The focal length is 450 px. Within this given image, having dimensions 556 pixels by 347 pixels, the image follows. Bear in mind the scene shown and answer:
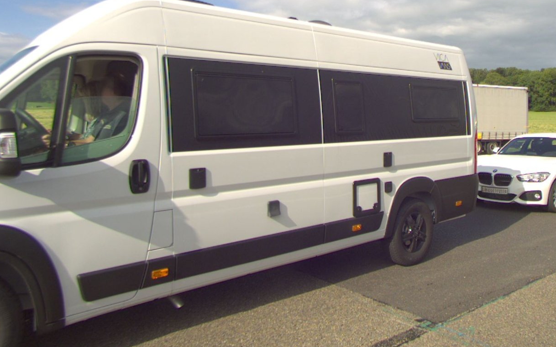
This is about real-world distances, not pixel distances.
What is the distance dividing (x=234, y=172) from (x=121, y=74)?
1.12m

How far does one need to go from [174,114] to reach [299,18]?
152 cm

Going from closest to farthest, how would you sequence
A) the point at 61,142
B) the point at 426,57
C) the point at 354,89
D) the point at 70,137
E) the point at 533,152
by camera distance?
the point at 61,142, the point at 70,137, the point at 354,89, the point at 426,57, the point at 533,152

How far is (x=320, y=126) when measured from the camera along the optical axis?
13.3 ft

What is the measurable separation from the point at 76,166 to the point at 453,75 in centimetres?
426

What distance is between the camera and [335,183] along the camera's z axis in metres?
4.18

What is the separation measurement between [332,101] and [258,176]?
38.5 inches

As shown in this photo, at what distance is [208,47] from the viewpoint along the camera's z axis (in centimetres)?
343

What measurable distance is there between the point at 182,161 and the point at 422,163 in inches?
110

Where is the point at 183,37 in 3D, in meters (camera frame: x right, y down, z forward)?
(-0.69, -0.96, 3.33)

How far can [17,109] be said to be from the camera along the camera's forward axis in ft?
14.5

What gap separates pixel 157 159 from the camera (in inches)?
127

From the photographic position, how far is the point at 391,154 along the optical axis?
15.1 ft

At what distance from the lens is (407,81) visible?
4.68 m

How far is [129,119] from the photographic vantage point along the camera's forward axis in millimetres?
3109

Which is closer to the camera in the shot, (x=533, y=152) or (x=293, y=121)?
(x=293, y=121)

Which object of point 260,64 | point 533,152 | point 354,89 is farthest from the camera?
point 533,152

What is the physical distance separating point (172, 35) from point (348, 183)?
203 centimetres

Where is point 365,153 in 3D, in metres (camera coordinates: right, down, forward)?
(0.86, -0.18, 4.39)

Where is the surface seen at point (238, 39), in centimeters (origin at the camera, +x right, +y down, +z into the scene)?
(-31, -103, 358)

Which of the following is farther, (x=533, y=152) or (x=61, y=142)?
(x=533, y=152)

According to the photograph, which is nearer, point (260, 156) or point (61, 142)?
point (61, 142)

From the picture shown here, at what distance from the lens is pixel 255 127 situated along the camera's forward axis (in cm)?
361
